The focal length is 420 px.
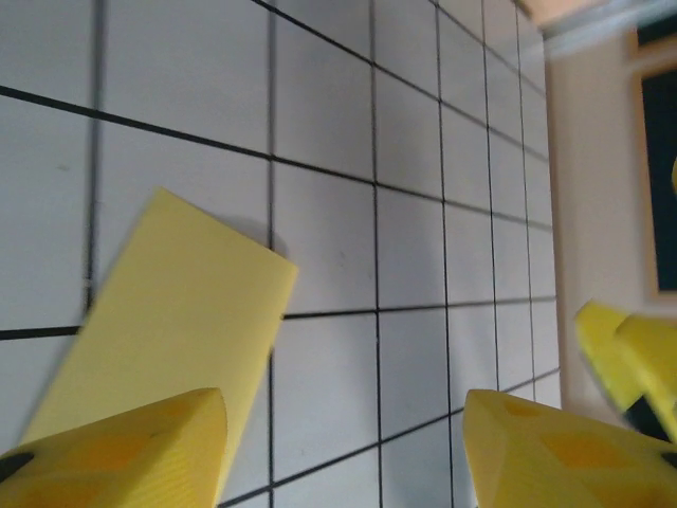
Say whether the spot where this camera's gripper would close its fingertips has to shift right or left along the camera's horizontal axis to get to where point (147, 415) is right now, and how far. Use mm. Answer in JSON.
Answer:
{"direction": "left", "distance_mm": 36}

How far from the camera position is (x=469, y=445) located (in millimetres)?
91

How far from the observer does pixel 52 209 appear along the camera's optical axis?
180 mm

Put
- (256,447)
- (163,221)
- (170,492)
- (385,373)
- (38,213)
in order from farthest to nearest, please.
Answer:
(385,373) → (256,447) → (163,221) → (38,213) → (170,492)

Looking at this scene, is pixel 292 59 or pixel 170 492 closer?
pixel 170 492

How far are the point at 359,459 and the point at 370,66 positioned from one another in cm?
30.3

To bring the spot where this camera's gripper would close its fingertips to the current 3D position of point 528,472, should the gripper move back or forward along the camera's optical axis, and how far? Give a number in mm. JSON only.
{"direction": "back", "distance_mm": 29}

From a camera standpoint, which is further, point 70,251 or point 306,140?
point 306,140

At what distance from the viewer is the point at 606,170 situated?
621mm

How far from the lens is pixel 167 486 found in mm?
64

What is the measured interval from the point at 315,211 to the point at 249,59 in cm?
10.3

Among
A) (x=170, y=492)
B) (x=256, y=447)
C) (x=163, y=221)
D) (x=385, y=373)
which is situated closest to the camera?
(x=170, y=492)

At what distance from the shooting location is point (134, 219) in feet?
0.668

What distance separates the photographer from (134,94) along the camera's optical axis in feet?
0.680

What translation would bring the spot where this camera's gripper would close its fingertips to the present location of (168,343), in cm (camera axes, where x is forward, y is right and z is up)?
(11.8, -8.7, -1.0)

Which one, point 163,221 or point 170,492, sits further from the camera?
point 163,221

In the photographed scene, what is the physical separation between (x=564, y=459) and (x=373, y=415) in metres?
0.261

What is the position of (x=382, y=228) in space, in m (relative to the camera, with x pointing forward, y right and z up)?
(0.336, 0.037, 0.023)

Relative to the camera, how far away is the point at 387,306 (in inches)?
13.15

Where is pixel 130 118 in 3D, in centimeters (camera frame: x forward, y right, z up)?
(20.5, -10.2, 6.8)

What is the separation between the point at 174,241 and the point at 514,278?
1.369 ft

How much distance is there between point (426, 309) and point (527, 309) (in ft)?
0.736

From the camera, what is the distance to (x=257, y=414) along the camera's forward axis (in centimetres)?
24.5

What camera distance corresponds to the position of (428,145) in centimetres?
39.1

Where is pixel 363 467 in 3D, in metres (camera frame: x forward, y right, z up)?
(0.303, 0.019, -0.153)

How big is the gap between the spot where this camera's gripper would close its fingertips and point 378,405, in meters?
0.240

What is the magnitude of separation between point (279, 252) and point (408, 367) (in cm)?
15.9
